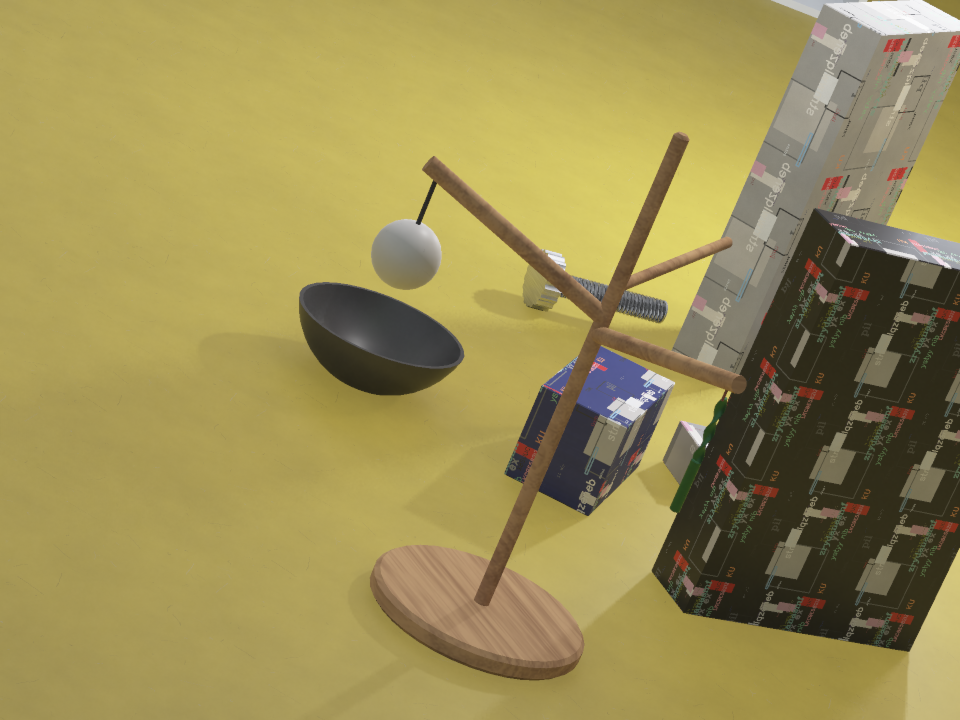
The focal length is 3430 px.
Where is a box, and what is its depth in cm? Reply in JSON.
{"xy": [825, 157], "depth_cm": 267.9}
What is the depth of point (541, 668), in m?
2.11
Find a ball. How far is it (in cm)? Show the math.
Pixel: (406, 254)
Edges: (371, 254), (441, 254)
Span in the image = 441 - 371 = 70 px
Actual span ~ 4.2 cm
Distance = focal length * actual span / span in the image = 3430 * 4.2 / 70 = 205.8 cm
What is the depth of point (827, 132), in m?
2.68
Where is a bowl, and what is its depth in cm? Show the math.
Pixel: (375, 339)
Edges: (299, 313), (449, 373)
Span in the image = sqrt((449 - 299)**2 + (373 - 313)**2) = 162 px
Actual span ~ 11.4 cm
Distance = focal length * actual span / span in the image = 3430 * 11.4 / 162 = 241.4 cm
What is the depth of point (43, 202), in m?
2.54
